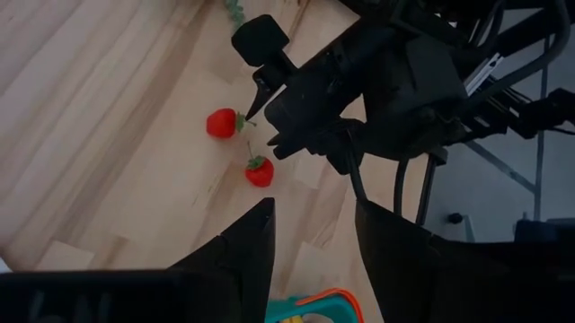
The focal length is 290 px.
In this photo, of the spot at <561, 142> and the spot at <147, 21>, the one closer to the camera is the spot at <147, 21>.
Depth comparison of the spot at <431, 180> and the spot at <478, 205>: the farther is the spot at <478, 205>.
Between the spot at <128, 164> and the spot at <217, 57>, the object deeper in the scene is the spot at <217, 57>.
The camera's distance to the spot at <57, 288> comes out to three centimetres.
